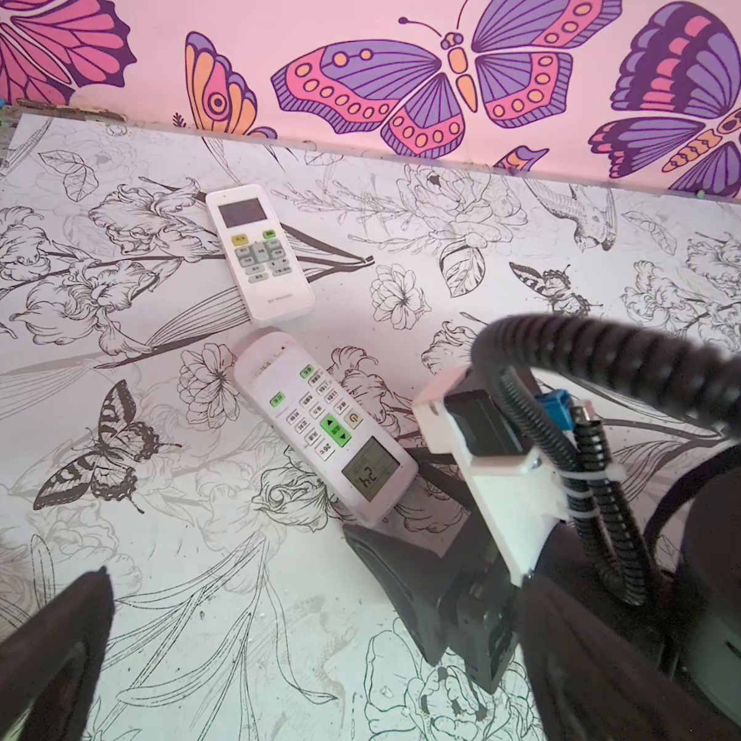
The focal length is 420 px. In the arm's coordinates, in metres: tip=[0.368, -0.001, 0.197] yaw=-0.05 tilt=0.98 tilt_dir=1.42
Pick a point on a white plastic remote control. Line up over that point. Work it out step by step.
White plastic remote control: pixel (365, 469)
Spot straight below the gripper: (264, 607)
Error right in the picture ~ 0.065 m
Error up in the picture ~ 0.076 m
Picture right, in the arm's axes = (cos(yaw), sin(yaw)) = (cos(-0.05), sin(-0.05)) = (0.999, -0.050)
Picture up, in the arm's axes = (-sin(yaw), cos(yaw)) = (0.050, 0.999)
Move = error right * picture right + error up * picture up = 0.065 * (0.999, -0.050) + 0.076 * (0.050, 0.999) = (0.069, 0.073) m
New position = tip + move = (0.368, -0.001) + (0.069, 0.073) = (0.437, 0.072) m
Distance to move = sqrt(0.069**2 + 0.073**2) = 0.100 m
Lined up to begin with (within 0.02 m)? 0.100 >= 0.02, so no
